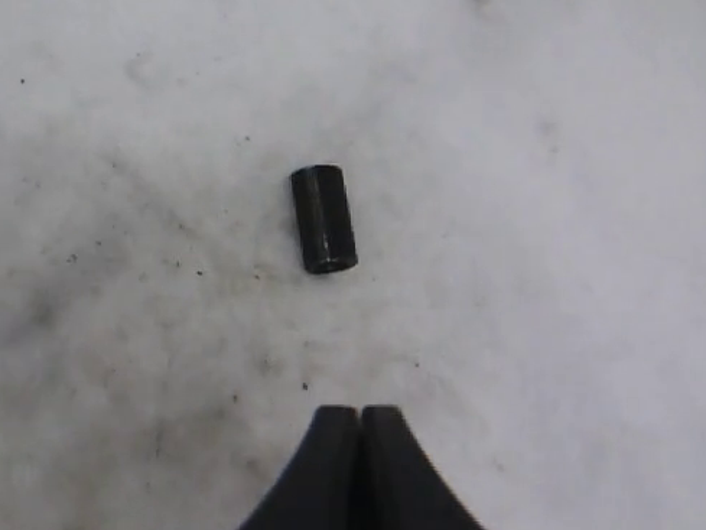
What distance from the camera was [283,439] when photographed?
0.21m

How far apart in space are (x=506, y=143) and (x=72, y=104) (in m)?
0.16

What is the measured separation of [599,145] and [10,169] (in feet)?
0.74

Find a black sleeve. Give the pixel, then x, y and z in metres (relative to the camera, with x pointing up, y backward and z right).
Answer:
[324,217], at (0.015, -0.222, -0.009)

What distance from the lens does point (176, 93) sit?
0.23 meters

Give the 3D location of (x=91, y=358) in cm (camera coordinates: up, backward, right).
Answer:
(-2.6, -19.7, -7.2)

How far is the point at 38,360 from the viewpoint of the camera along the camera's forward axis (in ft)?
0.63

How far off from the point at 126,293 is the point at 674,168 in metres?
0.24

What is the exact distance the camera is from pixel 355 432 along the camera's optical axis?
105 mm

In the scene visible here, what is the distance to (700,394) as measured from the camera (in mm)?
287

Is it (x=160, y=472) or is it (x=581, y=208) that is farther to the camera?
(x=581, y=208)

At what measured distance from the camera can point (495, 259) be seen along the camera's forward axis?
264 millimetres

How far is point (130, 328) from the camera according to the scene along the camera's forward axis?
203 millimetres

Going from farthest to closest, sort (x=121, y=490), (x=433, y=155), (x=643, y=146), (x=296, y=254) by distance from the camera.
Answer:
(x=643, y=146) → (x=433, y=155) → (x=296, y=254) → (x=121, y=490)

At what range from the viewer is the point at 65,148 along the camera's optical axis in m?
0.21

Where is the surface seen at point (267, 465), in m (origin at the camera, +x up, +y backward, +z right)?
(-0.059, -0.210, -0.025)

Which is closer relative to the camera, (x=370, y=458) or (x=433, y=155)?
(x=370, y=458)

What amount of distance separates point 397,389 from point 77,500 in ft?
0.33
